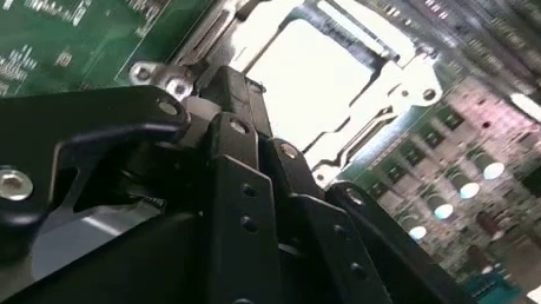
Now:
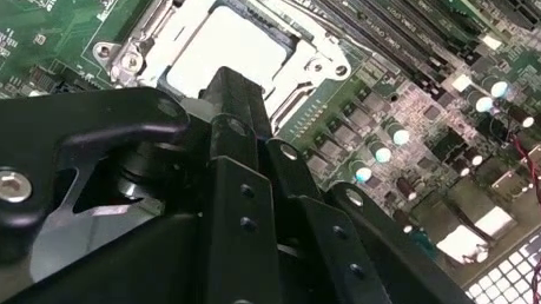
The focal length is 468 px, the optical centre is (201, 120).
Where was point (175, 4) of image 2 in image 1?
[237, 17]
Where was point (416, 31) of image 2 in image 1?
[525, 47]
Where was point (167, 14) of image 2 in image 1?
[227, 30]
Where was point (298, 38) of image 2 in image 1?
[384, 58]
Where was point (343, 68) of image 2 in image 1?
[430, 92]
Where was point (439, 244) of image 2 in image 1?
[530, 292]
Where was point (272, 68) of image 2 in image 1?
[351, 94]
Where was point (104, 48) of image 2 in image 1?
[143, 70]
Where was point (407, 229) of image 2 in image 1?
[486, 269]
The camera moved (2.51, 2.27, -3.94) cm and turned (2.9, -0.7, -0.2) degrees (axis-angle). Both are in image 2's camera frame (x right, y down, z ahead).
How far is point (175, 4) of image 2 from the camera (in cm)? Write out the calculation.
Match in image 1: (237, 17)
Lens distortion: small
Corrected for the turn = (237, 17) rotated by (-2.9, 0.7, 0.2) degrees = (243, 42)
Disparity in x = 243 - 175 = 68 px
Pixels from centre = 243 - 201 = 42 px
Depth = (focal length * move right - pixels from centre * move ahead) / disparity = (468 * 2.51 - 42 * (-3.94)) / 68 = (1174.68 - (-165.48)) / 68 = 1340.16 / 68 = 19.7 cm
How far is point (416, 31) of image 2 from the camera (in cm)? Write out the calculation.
Match in image 1: (525, 47)
Lens distortion: too large to triangulate
Estimated depth ~ 21.3 cm
